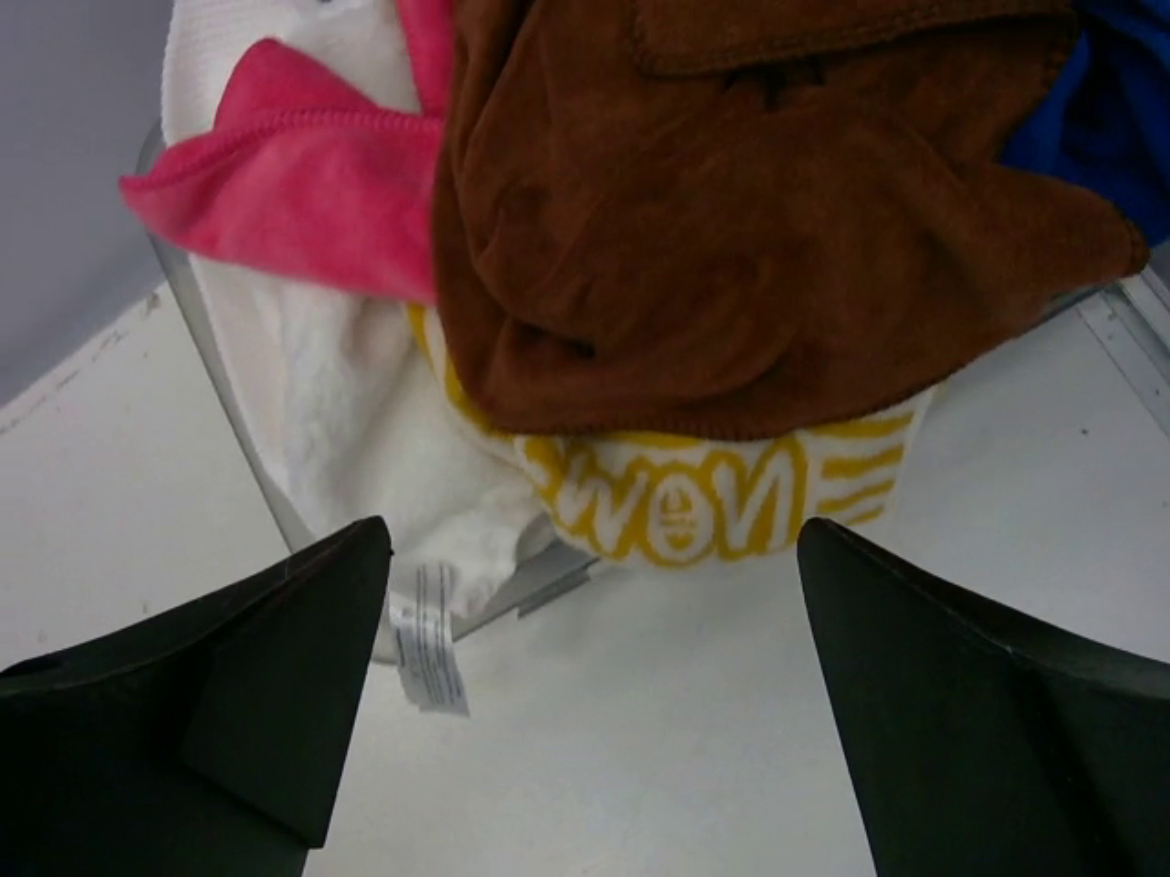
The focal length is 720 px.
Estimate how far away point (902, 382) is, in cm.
23.9
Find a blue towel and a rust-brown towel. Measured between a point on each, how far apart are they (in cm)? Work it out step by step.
Blue towel: pixel (1099, 132), depth ≈ 23.2 cm
Rust-brown towel: pixel (728, 218), depth ≈ 20.3 cm
Offset in the image plane ≈ 13.3 cm
Depth offset = 23.2 - 20.3 = 2.9 cm
Straight-line distance = sqrt(offset in the image plane^2 + depth offset^2) = sqrt(13.3^2 + 2.9^2) = 13.6 cm
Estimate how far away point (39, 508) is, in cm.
48.5
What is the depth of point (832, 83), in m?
0.192
